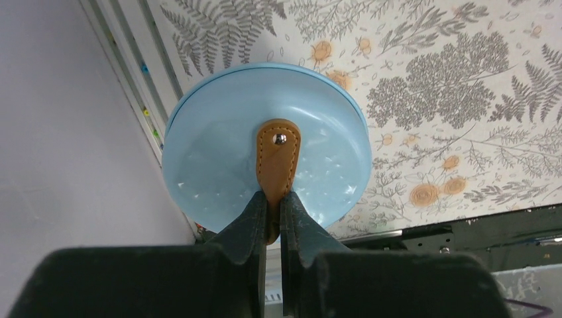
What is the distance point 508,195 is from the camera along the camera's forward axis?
38.9 cm

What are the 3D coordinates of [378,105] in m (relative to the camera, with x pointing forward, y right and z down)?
(0.330, 0.112, -0.066)

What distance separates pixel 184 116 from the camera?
0.125 metres

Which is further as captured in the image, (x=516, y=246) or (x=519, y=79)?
(x=516, y=246)

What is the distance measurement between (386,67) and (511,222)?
307mm

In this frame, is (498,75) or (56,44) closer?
(56,44)

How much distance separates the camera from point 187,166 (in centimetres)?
13.2

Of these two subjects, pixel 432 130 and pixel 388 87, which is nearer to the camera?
pixel 388 87

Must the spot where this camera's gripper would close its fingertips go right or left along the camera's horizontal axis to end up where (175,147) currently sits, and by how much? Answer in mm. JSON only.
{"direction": "left", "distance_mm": 46}

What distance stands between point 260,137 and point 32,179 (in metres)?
0.227

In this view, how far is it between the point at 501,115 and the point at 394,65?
0.148m

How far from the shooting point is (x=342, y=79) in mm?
318

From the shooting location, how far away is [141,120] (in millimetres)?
369

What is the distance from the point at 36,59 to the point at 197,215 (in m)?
0.239

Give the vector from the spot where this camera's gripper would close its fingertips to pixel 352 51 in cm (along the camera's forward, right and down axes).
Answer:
(15.3, 7.7, -13.7)

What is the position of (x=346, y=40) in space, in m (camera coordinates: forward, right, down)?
(0.298, 0.068, -0.128)

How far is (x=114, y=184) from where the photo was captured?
12.73 inches

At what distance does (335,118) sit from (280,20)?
0.208 metres

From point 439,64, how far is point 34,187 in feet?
1.323

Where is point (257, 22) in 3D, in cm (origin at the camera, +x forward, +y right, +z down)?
(29.1, -2.6, -14.3)

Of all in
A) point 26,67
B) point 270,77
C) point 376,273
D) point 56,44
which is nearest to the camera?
point 376,273

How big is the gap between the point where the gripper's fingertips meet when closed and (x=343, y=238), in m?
0.315

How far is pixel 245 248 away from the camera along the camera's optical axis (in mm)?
75

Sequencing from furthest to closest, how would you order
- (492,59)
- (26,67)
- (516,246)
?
(516,246) > (492,59) > (26,67)

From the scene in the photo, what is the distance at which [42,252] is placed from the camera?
0.757ft

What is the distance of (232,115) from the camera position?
0.397 feet

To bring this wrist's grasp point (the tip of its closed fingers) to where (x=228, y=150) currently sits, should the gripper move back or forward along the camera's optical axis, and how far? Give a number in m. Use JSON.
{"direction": "back", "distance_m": 0.021}
